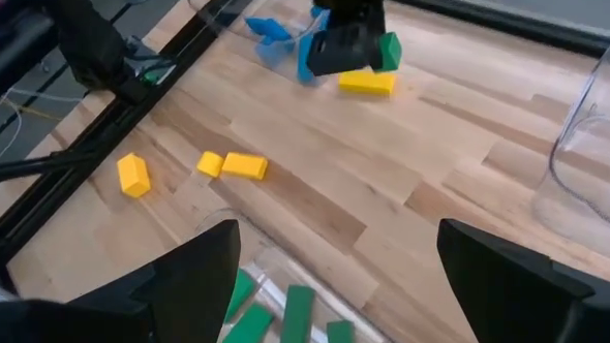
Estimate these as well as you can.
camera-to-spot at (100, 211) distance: 55.6 centimetres
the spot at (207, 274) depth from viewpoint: 8.1 centimetres
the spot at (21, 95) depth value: 261.2 centimetres
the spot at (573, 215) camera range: 33.1 centimetres
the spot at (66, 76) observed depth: 252.9 centimetres
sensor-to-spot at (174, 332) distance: 6.6 centimetres
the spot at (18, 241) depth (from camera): 57.6 centimetres
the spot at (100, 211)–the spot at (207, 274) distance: 57.0 centimetres
